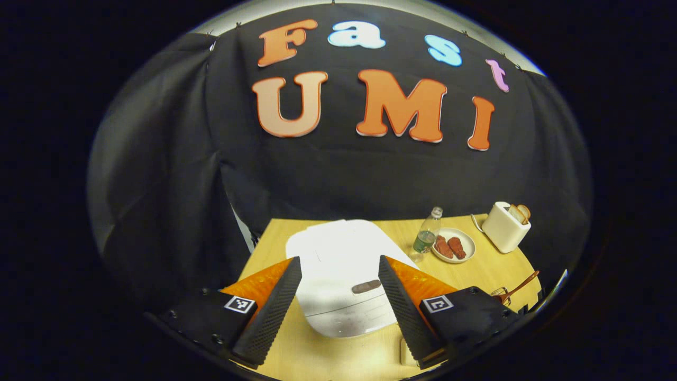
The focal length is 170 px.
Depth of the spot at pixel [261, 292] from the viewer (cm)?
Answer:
8.4 cm
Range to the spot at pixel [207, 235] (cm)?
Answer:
62.5 cm
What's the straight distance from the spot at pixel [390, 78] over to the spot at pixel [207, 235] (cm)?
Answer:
111.4 cm
